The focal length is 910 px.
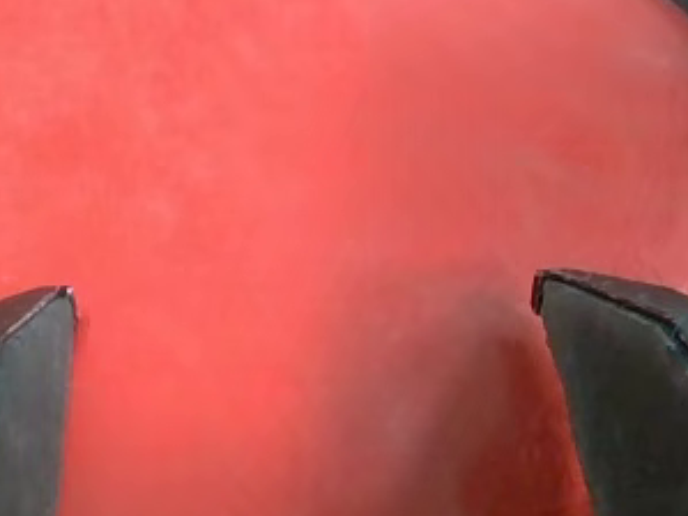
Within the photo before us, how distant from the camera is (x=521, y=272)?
0.125 metres

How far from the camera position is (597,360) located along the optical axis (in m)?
0.099

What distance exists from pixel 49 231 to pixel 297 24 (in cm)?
4.8

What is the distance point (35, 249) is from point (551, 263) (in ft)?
0.221

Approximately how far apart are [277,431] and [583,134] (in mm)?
64

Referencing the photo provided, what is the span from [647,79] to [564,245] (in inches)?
1.30

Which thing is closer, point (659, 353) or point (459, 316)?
point (659, 353)

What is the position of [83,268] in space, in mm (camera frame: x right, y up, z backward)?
(-32, -1, -109)

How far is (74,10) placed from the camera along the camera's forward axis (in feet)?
0.400

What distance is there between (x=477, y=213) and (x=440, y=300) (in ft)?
0.048

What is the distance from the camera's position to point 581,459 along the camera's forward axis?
103 mm

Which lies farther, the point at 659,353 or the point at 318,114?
the point at 318,114

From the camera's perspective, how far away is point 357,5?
5.34 inches

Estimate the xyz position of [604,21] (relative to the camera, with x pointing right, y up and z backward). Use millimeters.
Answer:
(40, 37, -145)

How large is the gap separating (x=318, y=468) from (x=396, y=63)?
0.060m

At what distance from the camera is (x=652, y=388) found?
85mm

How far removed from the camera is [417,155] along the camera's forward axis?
0.421 ft

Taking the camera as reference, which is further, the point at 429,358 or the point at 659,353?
the point at 429,358

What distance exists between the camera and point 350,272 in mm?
118

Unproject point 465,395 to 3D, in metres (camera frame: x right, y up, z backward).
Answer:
(0.014, -0.017, -0.115)

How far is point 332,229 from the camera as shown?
0.395 feet
